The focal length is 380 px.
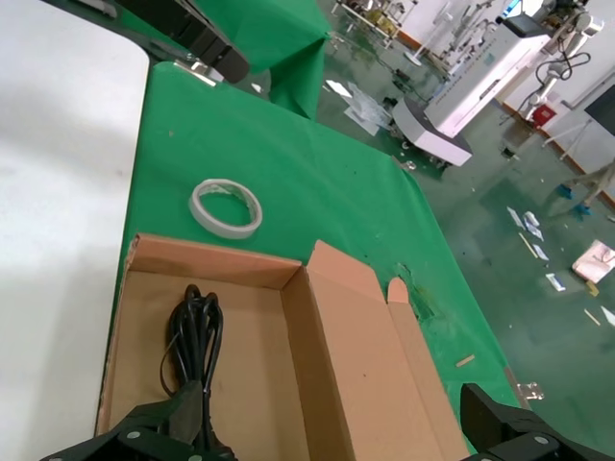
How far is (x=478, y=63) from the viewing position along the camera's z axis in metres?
2.700

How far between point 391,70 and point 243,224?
479.5cm

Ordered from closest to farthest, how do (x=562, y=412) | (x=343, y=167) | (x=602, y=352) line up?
(x=343, y=167) < (x=562, y=412) < (x=602, y=352)

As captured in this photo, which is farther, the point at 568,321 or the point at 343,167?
the point at 568,321

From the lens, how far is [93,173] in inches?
16.05

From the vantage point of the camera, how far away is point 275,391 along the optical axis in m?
0.363

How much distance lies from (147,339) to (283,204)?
28.7cm

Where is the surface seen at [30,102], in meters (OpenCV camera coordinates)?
(-0.317, -0.149, 0.422)

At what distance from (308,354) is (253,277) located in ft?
0.339

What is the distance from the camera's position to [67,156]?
0.404m

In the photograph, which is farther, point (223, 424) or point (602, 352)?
point (602, 352)

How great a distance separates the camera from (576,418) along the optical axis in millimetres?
2056

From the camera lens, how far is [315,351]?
376mm

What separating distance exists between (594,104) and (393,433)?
743.7 cm

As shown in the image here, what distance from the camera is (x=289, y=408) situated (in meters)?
0.360

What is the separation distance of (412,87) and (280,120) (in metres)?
4.470

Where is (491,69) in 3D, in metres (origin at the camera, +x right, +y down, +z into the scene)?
(1.271, -1.143, 2.606)

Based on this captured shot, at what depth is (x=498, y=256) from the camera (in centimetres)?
285.3

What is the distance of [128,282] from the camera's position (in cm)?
35.0

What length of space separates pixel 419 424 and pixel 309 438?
0.146 metres

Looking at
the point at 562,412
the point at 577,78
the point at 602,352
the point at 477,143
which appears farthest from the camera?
the point at 577,78

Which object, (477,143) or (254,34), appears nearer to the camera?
(254,34)

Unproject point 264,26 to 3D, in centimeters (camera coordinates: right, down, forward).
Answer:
(-13.4, -62.1, 112.2)
